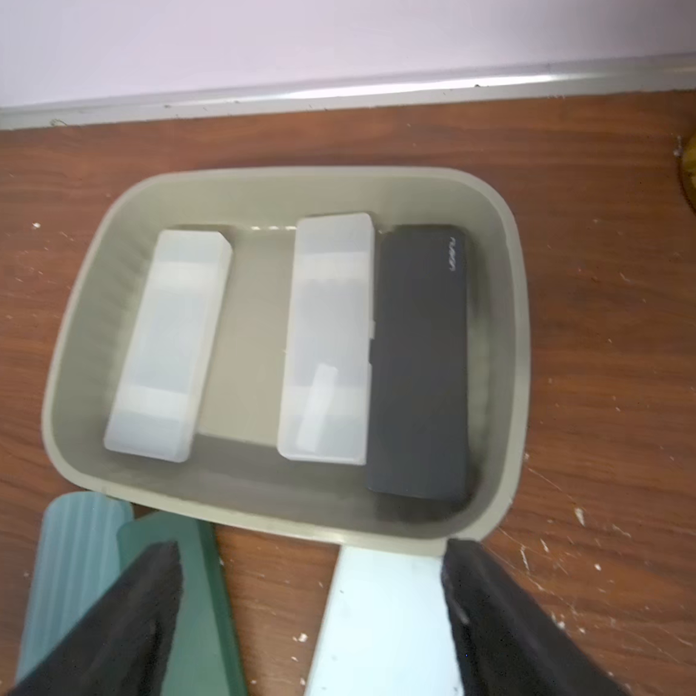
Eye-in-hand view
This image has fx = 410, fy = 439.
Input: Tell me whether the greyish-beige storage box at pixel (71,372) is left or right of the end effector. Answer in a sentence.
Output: Horizontally, the greyish-beige storage box at pixel (71,372) is offset from the gripper to the left.
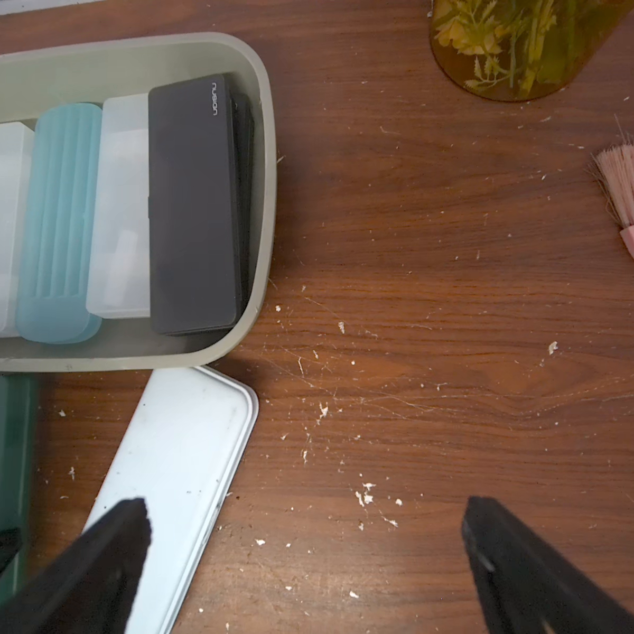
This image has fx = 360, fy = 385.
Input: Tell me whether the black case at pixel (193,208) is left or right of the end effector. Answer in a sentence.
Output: Horizontally, the black case at pixel (193,208) is offset from the gripper to the left.
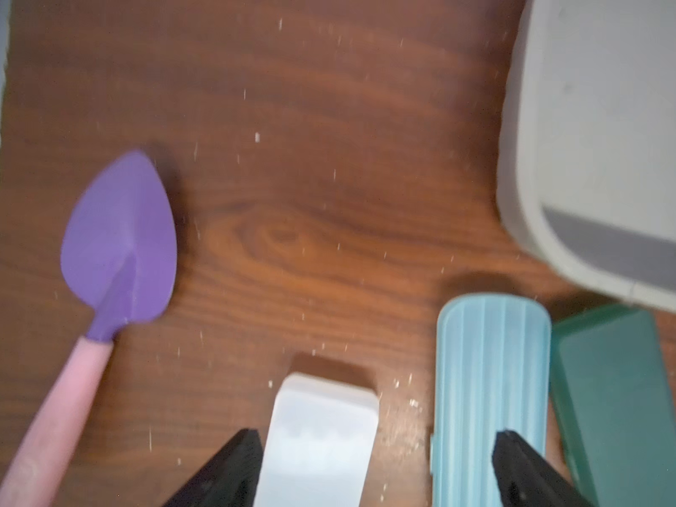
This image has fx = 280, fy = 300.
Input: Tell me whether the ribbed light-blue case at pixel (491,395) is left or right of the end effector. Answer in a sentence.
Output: Horizontally, the ribbed light-blue case at pixel (491,395) is offset from the gripper to the right.
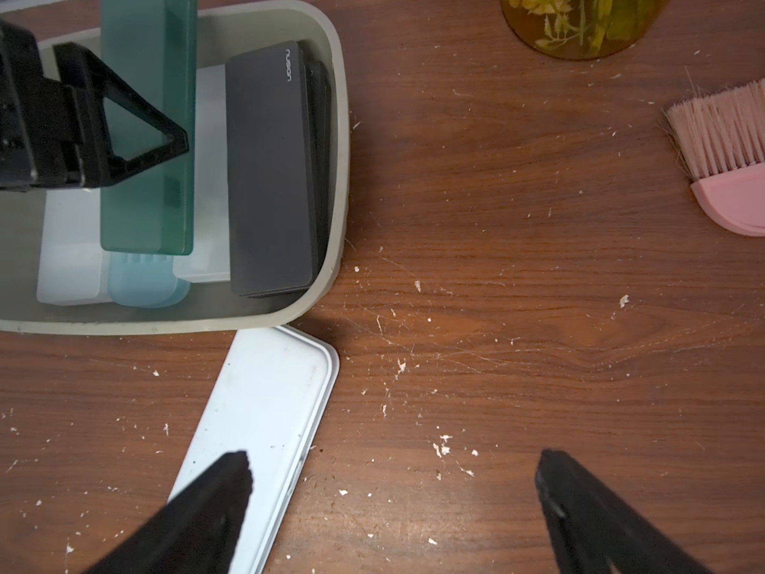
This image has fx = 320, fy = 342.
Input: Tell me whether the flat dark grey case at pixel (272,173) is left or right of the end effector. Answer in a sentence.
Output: Horizontally, the flat dark grey case at pixel (272,173) is offset from the gripper to the left.
